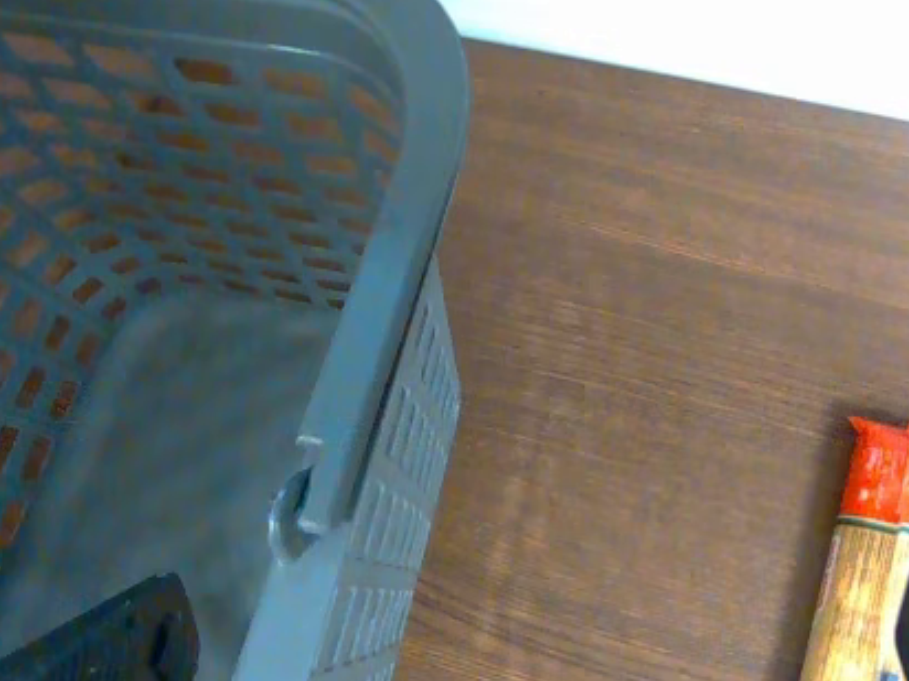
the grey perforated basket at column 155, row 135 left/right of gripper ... left
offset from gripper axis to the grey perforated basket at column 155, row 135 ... left: 6.8 in / up: 0.9 in
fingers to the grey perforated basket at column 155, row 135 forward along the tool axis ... 9.9 in
